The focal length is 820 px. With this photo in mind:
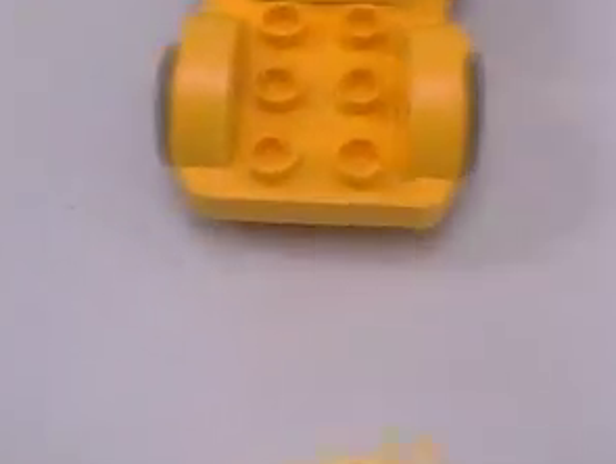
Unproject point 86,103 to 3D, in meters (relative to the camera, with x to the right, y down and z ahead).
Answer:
(-0.051, -0.029, 0.184)

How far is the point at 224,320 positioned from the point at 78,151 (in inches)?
2.03

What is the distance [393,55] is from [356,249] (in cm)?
4.0

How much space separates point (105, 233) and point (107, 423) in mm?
39

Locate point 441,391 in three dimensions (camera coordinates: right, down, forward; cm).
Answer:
(2.4, 2.9, 15.6)

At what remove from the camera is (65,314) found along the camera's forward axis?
16.3 cm

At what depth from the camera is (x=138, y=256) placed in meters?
0.168

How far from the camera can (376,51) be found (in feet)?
0.536

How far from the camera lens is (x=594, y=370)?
0.158 meters

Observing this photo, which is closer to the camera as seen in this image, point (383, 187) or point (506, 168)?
point (383, 187)

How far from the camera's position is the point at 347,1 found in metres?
0.168

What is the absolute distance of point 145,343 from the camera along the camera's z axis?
16.0cm

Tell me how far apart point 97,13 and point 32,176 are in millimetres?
46

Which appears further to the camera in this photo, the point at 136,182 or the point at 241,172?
the point at 136,182

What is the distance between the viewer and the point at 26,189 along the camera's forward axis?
0.175 m

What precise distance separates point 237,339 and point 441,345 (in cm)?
3.9

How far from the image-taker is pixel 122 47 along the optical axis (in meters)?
0.190

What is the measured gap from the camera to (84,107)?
183mm

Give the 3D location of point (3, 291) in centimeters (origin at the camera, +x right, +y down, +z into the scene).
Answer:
(-6.1, 1.2, 16.5)
